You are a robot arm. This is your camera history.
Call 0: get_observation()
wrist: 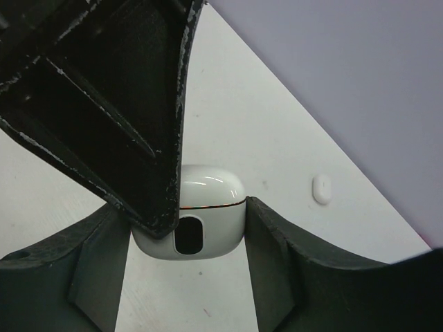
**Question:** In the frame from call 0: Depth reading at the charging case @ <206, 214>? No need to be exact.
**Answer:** 5 in.

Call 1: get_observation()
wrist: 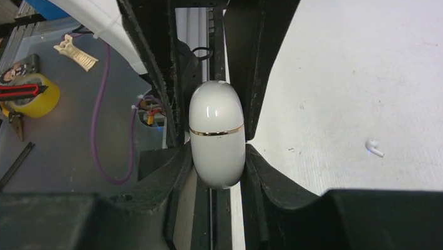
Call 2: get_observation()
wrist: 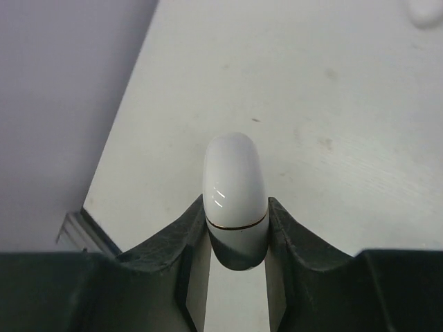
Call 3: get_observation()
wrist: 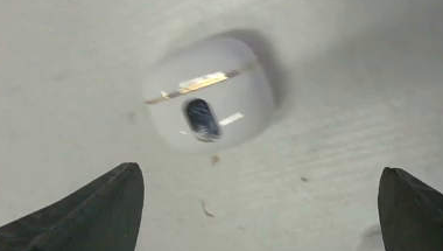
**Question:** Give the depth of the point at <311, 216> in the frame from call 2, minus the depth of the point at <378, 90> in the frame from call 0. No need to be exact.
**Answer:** -10 in.

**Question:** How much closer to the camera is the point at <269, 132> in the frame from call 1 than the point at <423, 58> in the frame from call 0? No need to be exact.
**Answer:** 4 in.

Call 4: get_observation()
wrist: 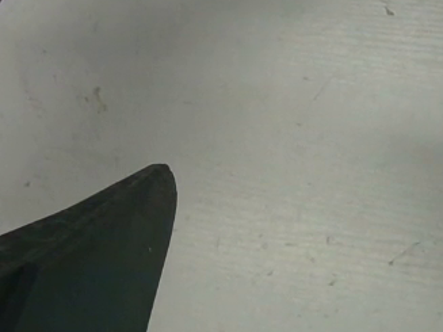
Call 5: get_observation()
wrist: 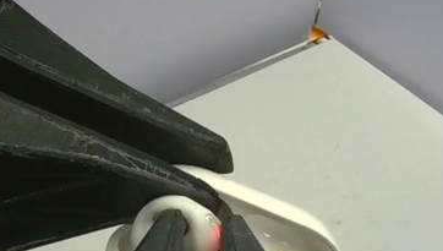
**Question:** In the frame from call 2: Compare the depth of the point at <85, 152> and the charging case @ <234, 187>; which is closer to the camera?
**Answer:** The charging case @ <234, 187>.

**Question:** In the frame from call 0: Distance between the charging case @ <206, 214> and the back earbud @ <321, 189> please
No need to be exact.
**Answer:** 22 in.

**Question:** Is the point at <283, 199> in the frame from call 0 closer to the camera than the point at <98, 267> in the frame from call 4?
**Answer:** No.

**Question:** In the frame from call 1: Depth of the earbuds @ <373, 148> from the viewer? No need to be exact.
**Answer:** 17 in.

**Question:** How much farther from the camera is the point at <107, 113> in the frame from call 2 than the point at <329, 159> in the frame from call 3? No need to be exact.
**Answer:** 21 in.

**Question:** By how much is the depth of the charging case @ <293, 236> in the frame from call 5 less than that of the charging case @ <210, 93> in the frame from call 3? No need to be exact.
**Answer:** 2 in.

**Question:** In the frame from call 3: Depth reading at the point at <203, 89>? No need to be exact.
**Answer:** 8 in.

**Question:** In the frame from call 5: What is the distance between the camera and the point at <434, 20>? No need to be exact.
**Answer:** 31 in.

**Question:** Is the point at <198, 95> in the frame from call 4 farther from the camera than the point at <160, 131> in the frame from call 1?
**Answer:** No.

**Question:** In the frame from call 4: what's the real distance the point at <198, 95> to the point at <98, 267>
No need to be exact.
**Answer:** 10 in.

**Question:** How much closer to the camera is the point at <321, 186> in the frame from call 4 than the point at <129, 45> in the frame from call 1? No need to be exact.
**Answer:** 2 in.

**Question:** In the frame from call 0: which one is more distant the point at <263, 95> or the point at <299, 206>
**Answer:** The point at <263, 95>.

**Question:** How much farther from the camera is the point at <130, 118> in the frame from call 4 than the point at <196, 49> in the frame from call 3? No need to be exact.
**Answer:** 6 in.

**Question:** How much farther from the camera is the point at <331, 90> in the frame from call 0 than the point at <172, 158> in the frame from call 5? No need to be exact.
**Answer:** 22 in.

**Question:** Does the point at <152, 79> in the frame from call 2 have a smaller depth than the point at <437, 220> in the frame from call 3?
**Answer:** No.

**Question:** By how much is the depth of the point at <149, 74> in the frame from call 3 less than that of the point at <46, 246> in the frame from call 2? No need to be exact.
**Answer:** 23 in.

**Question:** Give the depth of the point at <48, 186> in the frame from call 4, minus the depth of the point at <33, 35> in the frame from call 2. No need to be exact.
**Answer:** -8 in.

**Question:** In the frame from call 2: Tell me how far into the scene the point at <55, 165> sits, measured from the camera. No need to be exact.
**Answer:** 29 in.

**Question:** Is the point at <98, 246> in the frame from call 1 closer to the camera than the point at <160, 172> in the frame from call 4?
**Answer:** Yes.

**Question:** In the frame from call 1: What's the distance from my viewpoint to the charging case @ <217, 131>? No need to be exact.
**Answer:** 4 in.

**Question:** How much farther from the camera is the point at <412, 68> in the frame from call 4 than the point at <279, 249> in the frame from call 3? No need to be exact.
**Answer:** 2 in.

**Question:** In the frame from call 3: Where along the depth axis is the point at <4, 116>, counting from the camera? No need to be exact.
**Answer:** 11 in.

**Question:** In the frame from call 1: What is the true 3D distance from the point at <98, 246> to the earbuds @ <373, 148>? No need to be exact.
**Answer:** 19 in.

